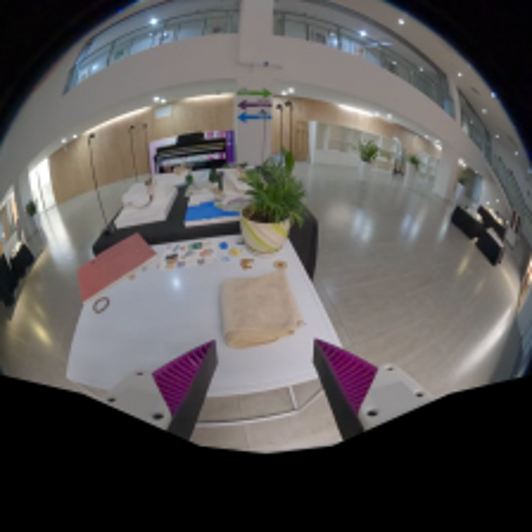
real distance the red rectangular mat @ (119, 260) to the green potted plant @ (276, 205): 659 mm
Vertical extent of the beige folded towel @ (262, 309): 35 mm
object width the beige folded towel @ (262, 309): 190 mm
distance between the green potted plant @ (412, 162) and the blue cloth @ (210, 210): 6285 mm
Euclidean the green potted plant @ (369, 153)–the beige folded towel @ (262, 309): 5168 mm
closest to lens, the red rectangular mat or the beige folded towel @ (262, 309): The beige folded towel
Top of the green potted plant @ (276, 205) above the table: 315 mm
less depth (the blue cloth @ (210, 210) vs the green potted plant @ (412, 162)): The blue cloth
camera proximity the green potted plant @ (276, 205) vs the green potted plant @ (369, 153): The green potted plant @ (276, 205)
